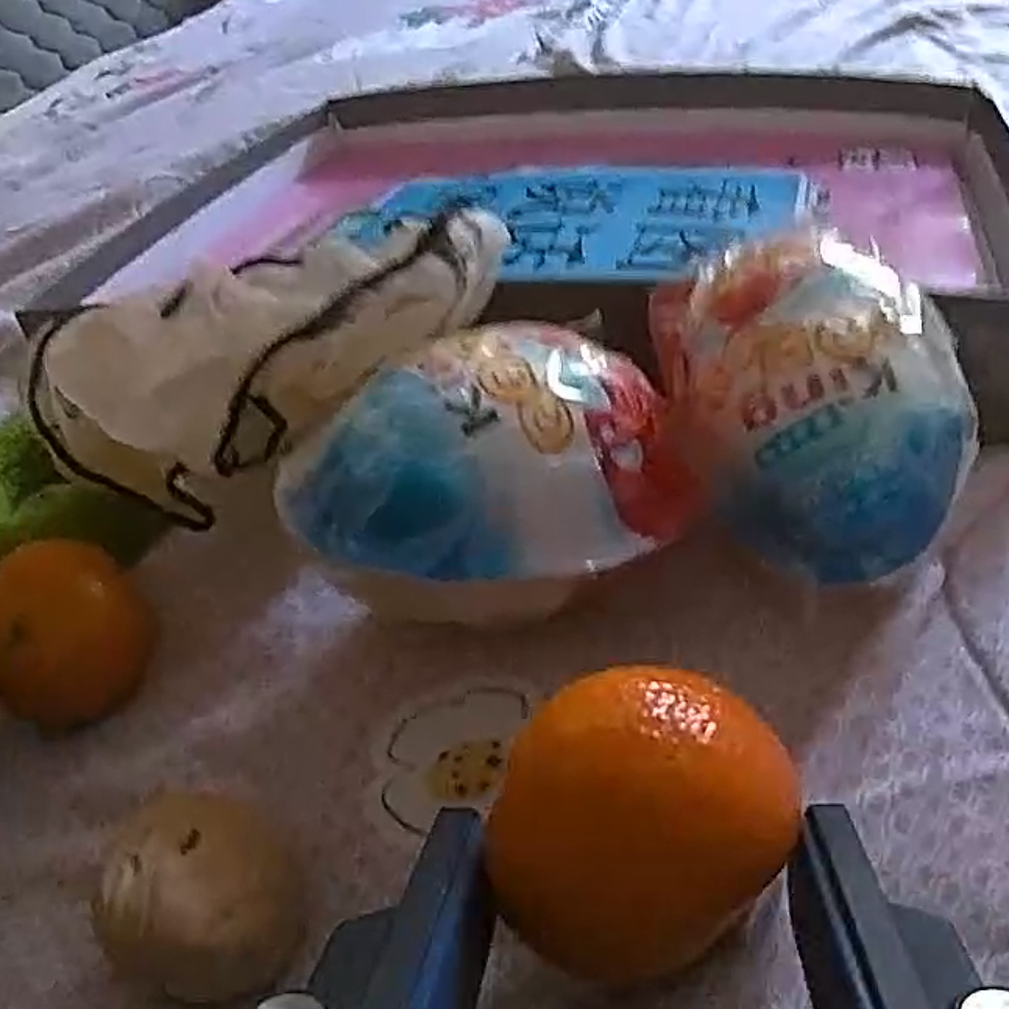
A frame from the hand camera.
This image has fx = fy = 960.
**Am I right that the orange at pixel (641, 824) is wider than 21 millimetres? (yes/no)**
Yes.

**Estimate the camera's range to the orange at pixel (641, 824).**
Around 3.9 inches.

